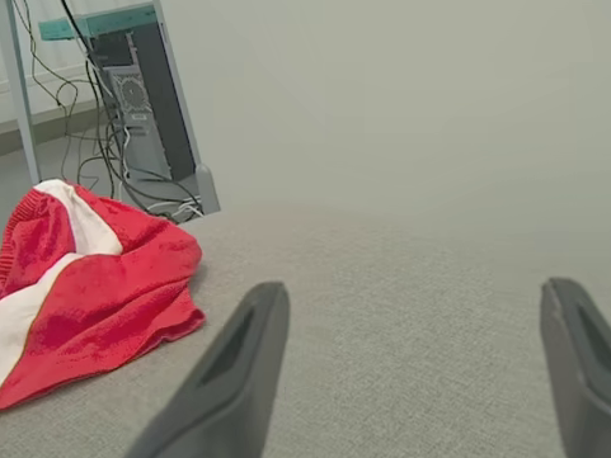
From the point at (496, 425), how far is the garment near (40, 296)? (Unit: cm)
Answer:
29.0 cm
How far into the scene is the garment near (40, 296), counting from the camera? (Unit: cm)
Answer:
41.6 cm
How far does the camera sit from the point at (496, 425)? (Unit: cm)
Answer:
27.0 cm
